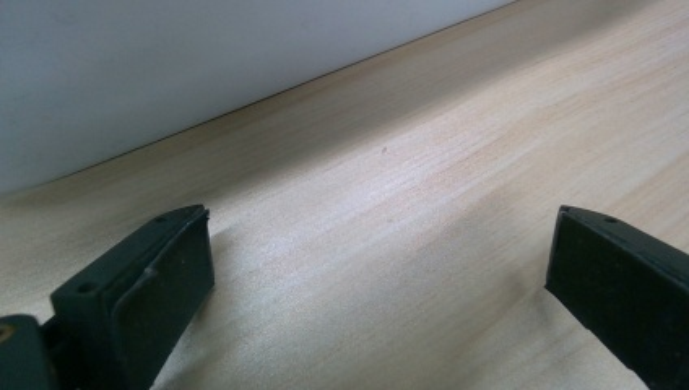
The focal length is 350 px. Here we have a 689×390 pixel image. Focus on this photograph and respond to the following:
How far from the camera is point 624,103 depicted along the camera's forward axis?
134mm

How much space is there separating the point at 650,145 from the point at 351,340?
12.8cm

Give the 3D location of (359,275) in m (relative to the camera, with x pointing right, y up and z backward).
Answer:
(0.004, -0.022, -0.099)

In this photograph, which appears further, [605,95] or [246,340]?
[605,95]

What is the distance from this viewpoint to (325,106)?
0.120 meters

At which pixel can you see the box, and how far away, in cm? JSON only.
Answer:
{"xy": [164, 73], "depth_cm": 8.6}

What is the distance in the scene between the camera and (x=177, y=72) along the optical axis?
0.087 m

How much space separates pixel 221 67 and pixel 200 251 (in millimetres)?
49

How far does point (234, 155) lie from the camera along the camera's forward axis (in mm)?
110

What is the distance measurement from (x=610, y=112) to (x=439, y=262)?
0.305 ft

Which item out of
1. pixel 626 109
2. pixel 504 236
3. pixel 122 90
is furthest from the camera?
pixel 626 109

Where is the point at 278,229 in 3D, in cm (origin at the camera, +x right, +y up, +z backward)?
(-1.9, -1.0, -10.2)

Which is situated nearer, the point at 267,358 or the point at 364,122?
the point at 267,358

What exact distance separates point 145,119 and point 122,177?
0.066 ft

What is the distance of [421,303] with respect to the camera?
97 mm

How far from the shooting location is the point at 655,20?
0.155m

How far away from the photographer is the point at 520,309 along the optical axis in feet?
0.326

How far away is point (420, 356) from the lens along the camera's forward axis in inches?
3.62
